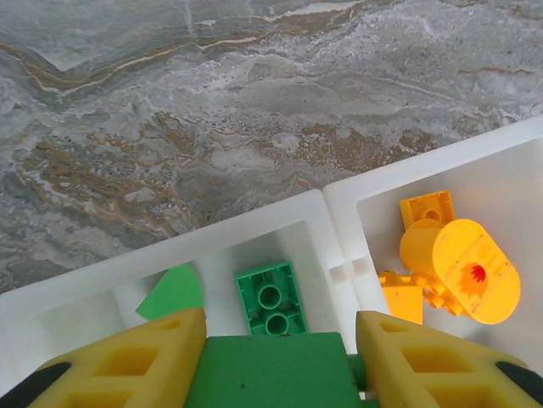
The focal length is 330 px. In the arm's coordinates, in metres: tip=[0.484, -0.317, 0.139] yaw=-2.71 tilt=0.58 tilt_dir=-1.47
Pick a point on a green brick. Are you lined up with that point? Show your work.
Green brick: at (264, 377)
Going straight down, the gripper lands at: (280, 329)
Gap right in the picture ≈ -0.006 m
Gap up in the picture ≈ -0.007 m
Picture right, in the arm's axes = (cos(yaw), sin(yaw)) = (cos(-2.71), sin(-2.71)) = (-0.908, -0.418)
Picture up, in the arm's axes = (-sin(yaw), cos(yaw)) = (0.418, -0.908)
Move = gap right × picture right + gap up × picture up = -0.006 × (-0.908, -0.418) + (-0.007) × (0.418, -0.908) = (0.003, 0.009) m
New position = tip + move = (0.484, -0.317) + (0.003, 0.009) = (0.487, -0.308) m
Length of the move = √(0.003² + 0.009²) = 0.009 m
Lined up (within 0.02 m)? 0.009 < 0.02, so yes
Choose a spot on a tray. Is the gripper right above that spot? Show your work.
Tray: at (441, 161)
Going straight down, the gripper lands at: (280, 329)
Gap right in the picture ≈ 0.077 m
Gap up in the picture ≈ 0.058 m
Picture right, in the arm's axes = (cos(yaw), sin(yaw)) = (cos(-2.71), sin(-2.71)) = (-0.908, -0.418)
Picture up, in the arm's axes = (-sin(yaw), cos(yaw)) = (0.418, -0.908)
Move = gap right × picture right + gap up × picture up = 0.077 × (-0.908, -0.418) + 0.058 × (0.418, -0.908) = (-0.046, -0.085) m
New position = tip + move = (0.484, -0.317) + (-0.046, -0.085) = (0.438, -0.402) m
Length of the move = √((-0.046)² + (-0.085)²) = 0.097 m
Lined up (within 0.02 m)? 0.097 ≥ 0.02, so no
